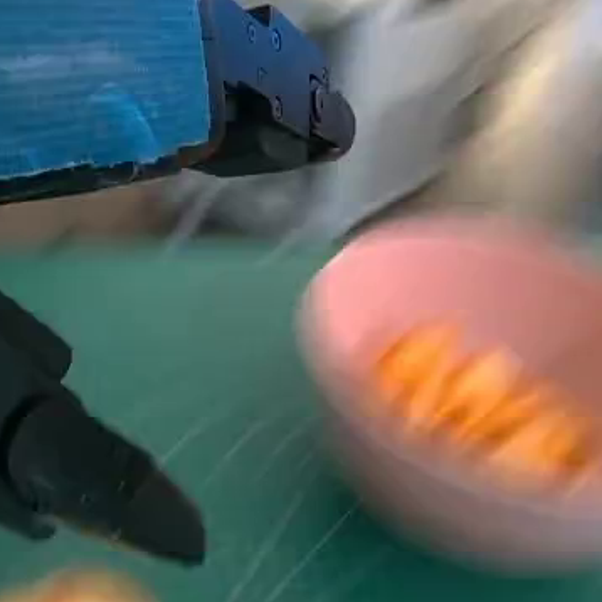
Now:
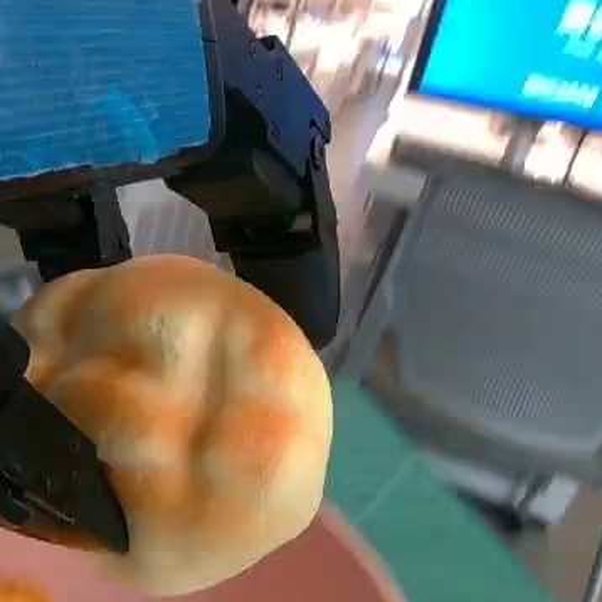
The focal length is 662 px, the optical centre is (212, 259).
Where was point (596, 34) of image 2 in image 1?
out of view
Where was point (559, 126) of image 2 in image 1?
out of view
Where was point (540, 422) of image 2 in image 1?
out of view
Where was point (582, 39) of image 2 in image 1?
out of view
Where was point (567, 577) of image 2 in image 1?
out of view
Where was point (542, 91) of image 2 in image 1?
out of view
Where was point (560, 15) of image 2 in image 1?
out of view
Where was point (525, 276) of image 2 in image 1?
out of view
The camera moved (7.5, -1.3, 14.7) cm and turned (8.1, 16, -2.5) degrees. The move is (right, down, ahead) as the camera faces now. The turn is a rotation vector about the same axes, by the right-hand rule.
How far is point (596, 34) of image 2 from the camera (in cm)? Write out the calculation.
Match in image 1: out of view, so can't triangulate
Estimated depth ≈ 109.1 cm
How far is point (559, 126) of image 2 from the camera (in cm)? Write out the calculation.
Match in image 1: out of view, so can't triangulate
Estimated depth ≈ 120.0 cm
